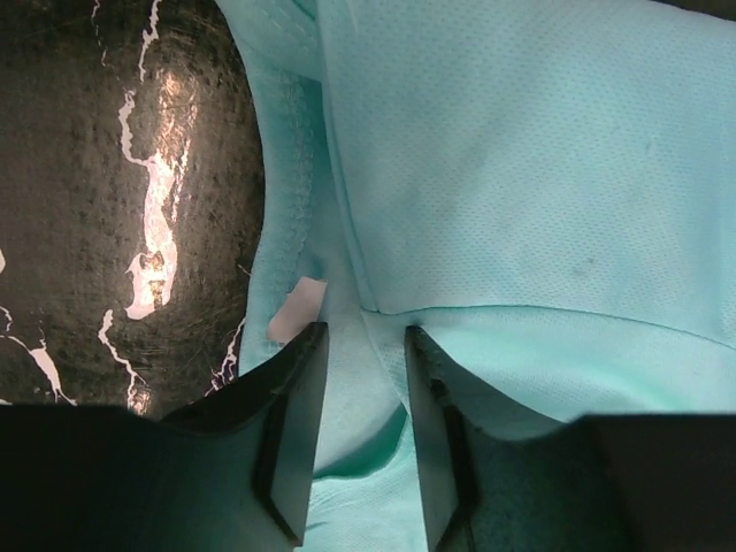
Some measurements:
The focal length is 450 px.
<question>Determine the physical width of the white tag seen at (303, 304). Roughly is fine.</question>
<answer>around 1 cm</answer>
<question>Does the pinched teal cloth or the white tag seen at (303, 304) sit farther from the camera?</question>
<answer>the white tag</answer>
